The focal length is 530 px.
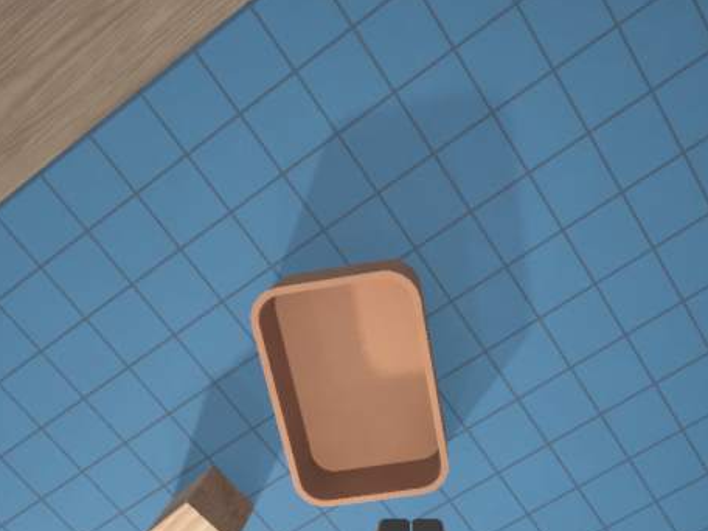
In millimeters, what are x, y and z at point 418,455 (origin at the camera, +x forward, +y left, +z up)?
(328, -42, -121)

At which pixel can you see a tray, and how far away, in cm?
(353, 382), 32.4 cm

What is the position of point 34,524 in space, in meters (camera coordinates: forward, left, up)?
(0.380, 0.213, -0.177)

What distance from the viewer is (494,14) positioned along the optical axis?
27.8 cm

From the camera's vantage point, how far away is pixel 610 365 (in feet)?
0.99

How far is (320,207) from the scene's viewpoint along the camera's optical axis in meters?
0.31

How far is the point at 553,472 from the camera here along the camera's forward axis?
1.050ft

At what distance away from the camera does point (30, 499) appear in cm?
37.6

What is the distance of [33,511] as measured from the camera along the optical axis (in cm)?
37.8

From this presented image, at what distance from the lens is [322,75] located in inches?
11.69

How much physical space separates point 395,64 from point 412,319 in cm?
13.9

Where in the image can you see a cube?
[201,524]

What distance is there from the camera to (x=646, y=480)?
0.31m

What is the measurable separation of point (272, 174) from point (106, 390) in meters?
0.17
